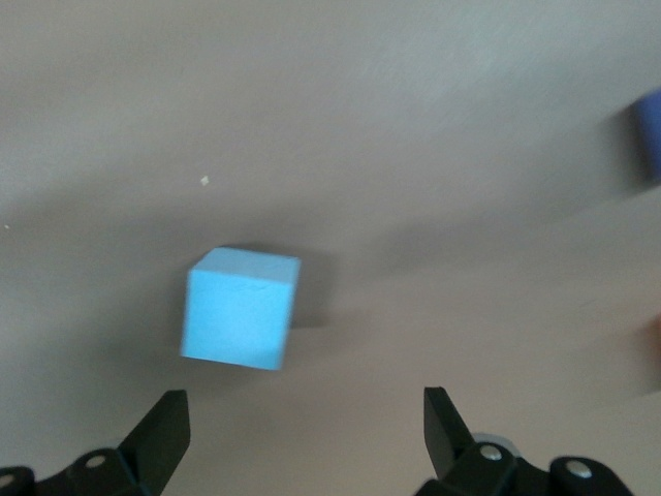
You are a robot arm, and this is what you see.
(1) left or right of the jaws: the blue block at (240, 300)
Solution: Left.
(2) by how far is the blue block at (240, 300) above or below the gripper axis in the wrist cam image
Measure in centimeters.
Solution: Up by 2.4 cm.
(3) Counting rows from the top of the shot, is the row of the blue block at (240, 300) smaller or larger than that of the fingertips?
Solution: Smaller.
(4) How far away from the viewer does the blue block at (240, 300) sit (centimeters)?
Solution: 22.6 cm.
